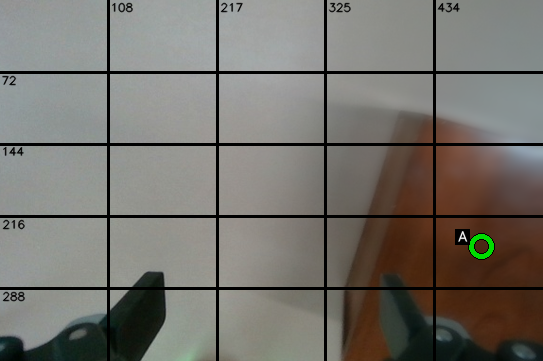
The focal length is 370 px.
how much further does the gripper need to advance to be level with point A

25.3 cm

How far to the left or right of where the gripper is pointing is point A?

right: 22.6 cm

